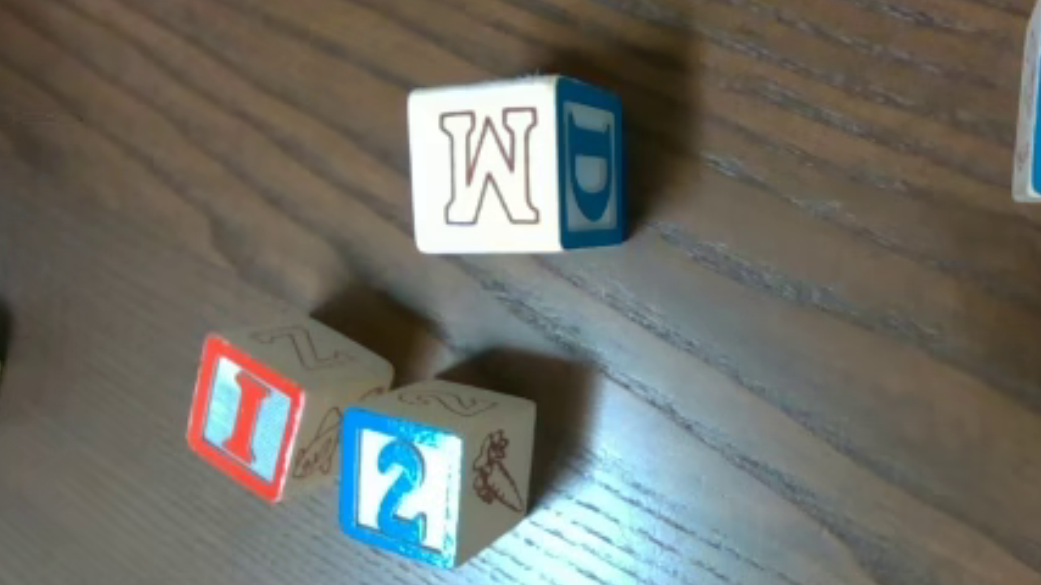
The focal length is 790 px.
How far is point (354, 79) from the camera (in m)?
0.18
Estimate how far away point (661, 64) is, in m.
0.15
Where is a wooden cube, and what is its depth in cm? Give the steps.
Position in the image: (440, 437)
Opposite edges: (342, 465), (527, 481)
Apparent size = √((527 - 342)² + (481 - 465)²) = 186 px
True size ≈ 3.9 cm
Distance from the camera = focal length × true size / apparent size = 790 × 3.9 / 186 = 16.6 cm
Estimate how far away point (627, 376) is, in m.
0.17
